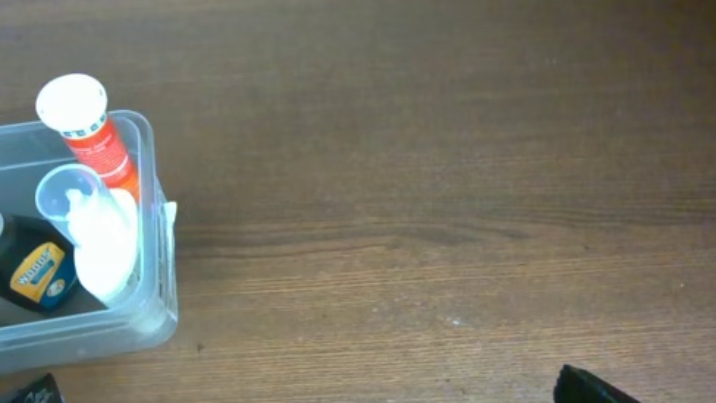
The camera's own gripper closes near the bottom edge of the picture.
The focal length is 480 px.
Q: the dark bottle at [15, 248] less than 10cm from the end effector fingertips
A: nope
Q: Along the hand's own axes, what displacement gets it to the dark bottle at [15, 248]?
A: left: 16.0cm, then down: 5.4cm, then forward: 17.2cm
